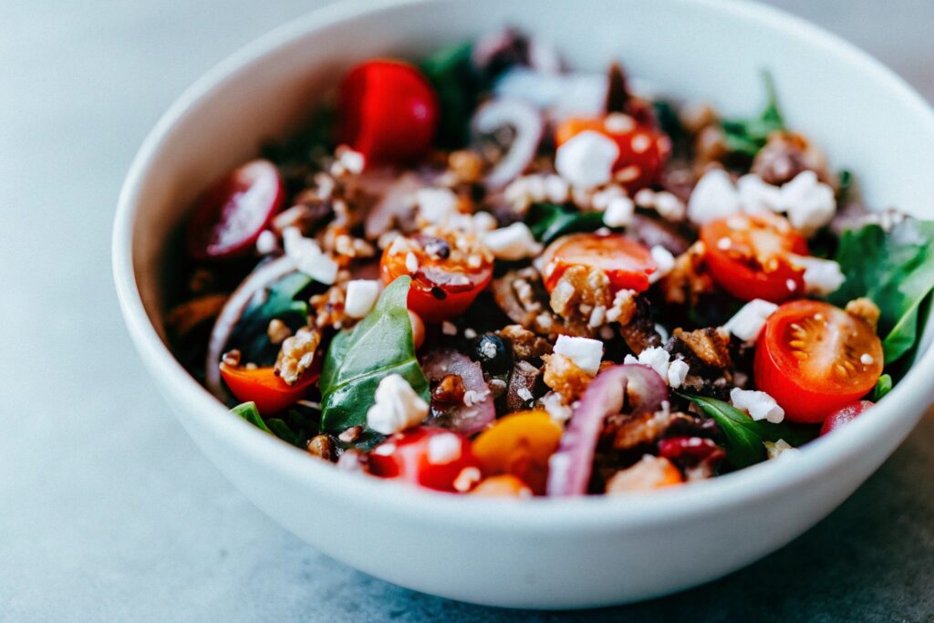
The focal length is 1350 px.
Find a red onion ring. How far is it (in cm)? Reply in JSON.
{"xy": [593, 420], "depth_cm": 26.8}
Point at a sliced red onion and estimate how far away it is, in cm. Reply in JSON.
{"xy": [234, 313], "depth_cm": 31.9}
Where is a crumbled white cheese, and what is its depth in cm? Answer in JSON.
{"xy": [586, 159], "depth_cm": 33.4}
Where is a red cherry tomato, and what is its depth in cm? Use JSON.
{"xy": [815, 359], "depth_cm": 29.6}
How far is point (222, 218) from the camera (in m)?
0.34
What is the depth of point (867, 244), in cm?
32.4
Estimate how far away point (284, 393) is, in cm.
30.0
